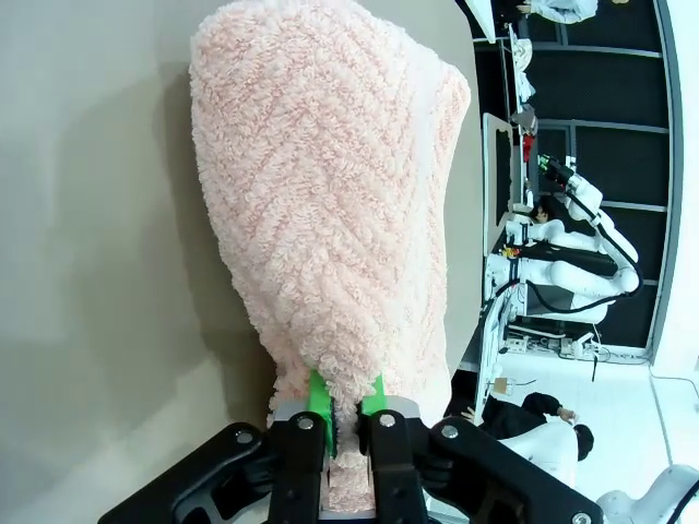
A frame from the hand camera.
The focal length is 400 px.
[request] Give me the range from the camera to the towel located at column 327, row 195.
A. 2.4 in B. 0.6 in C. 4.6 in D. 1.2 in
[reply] C. 4.6 in
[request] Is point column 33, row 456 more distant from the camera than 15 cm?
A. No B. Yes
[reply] A. No
